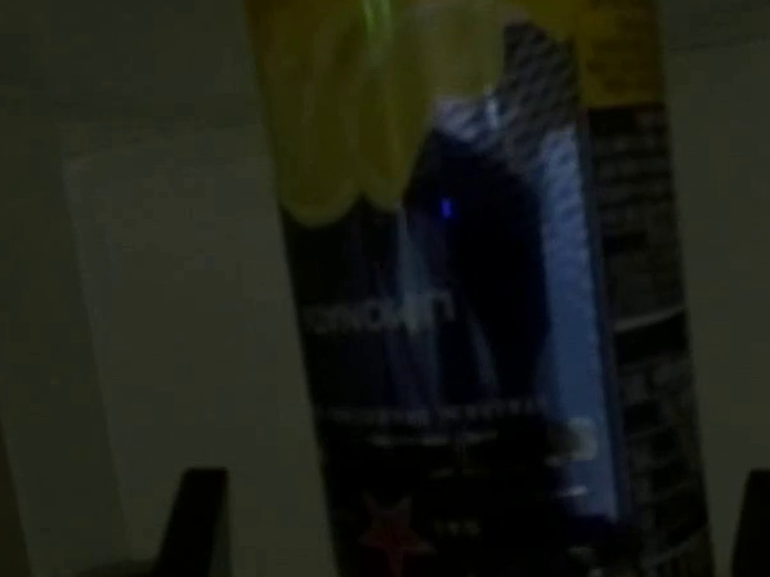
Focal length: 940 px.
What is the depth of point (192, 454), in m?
0.449
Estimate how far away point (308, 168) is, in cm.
13.7
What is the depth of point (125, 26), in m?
0.249
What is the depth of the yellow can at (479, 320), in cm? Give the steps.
Real span ~ 5.7 cm
Edge pixels: (300, 340), (684, 298)
Apparent span = sqrt((684 - 300)**2 + (340 - 298)**2) = 386 px
Distance = focal length * real span / apparent span = 940 * 5.7 / 386 = 13.9 cm
